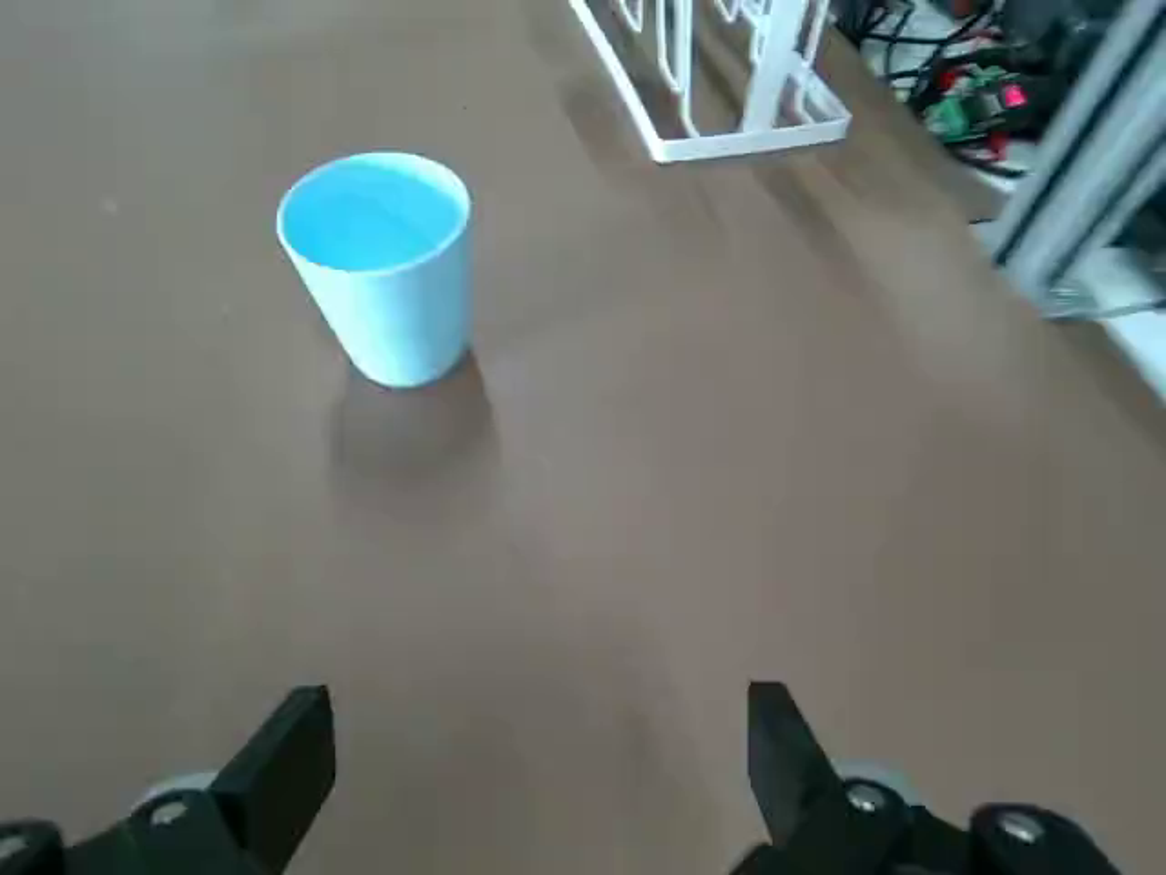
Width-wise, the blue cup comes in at 65 mm.
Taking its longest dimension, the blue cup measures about 97 mm.
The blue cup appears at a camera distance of 317 mm.
